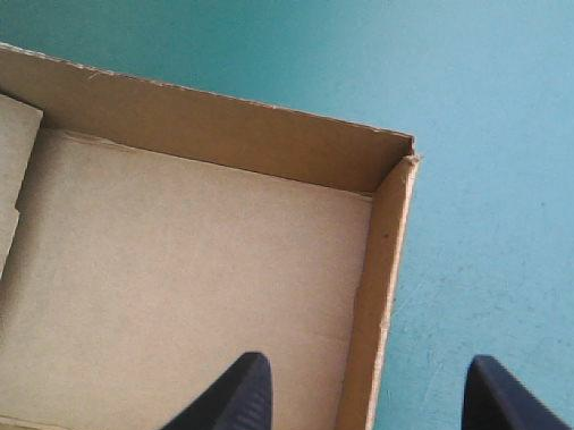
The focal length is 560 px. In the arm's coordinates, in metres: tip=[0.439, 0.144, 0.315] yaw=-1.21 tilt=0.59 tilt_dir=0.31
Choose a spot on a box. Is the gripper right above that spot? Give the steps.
Box: at (200, 227)
Where the gripper would land: (349, 382)
Offset right in the picture ≈ -0.095 m
Offset up in the picture ≈ 0.094 m
Picture right, in the arm's axes = (cos(yaw), sin(yaw)) = (cos(-1.21), sin(-1.21)) = (0.353, -0.936)
Picture up, in the arm's axes = (-sin(yaw), cos(yaw)) = (0.936, 0.353)
Move = offset right · picture right + offset up · picture up = -0.095 · (0.353, -0.936) + 0.094 · (0.936, 0.353) = (0.054, 0.122) m
Goal = tip + move = (0.439, 0.144) + (0.054, 0.122) = (0.493, 0.266) m
Length of the move = √(0.054² + 0.122²) = 0.133 m
Lined up (within 0.02 m)? 0.133 ≥ 0.02, so no
